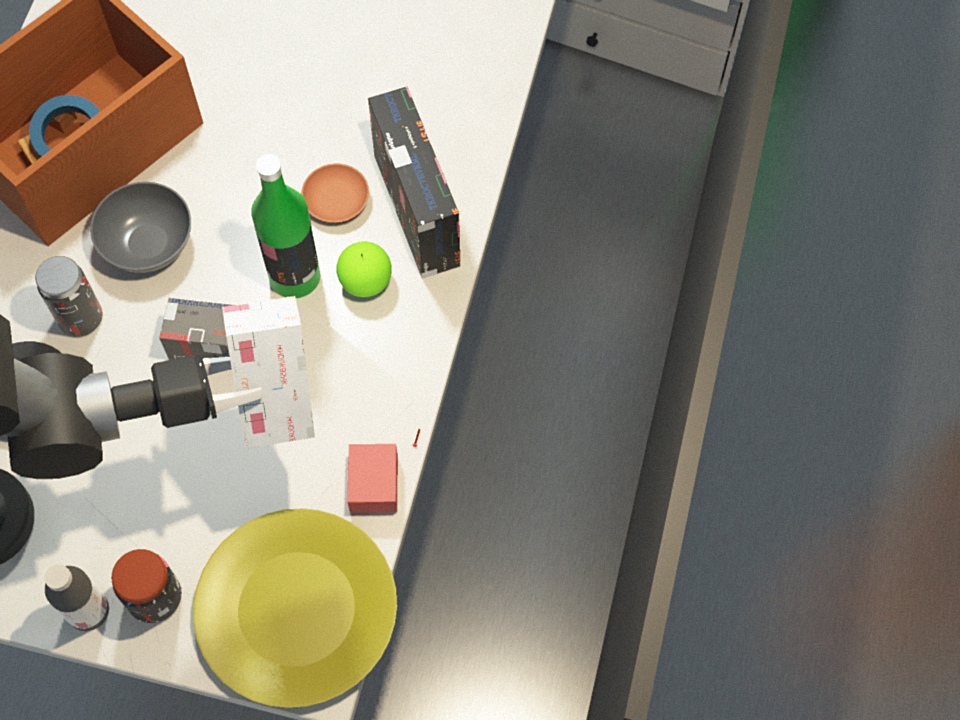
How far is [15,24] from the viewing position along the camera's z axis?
3.487m

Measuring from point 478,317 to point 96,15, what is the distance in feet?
3.908

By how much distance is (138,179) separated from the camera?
2226 mm

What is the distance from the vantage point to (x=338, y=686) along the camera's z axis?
6.221ft

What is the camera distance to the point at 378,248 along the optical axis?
2106mm

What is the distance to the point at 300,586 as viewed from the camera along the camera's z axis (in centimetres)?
196.4

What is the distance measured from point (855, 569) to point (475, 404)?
829mm

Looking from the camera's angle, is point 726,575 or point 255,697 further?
point 726,575

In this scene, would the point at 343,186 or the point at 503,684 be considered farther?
the point at 503,684

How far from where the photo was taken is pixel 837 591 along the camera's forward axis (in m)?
2.930

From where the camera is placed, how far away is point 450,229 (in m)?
2.057

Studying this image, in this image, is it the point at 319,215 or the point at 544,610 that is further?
the point at 544,610

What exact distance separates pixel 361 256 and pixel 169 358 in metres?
0.305

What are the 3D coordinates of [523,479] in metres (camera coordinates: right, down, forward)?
(0.088, 0.242, 3.024)

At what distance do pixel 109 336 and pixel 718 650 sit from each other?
4.528ft

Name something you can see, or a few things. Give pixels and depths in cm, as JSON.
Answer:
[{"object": "bowl", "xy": [335, 192], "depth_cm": 221.3}, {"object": "jar", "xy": [146, 585], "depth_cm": 186.4}]

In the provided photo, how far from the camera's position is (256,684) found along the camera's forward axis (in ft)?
6.234

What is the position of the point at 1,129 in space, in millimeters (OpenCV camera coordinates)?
(-714, -344, 2228)
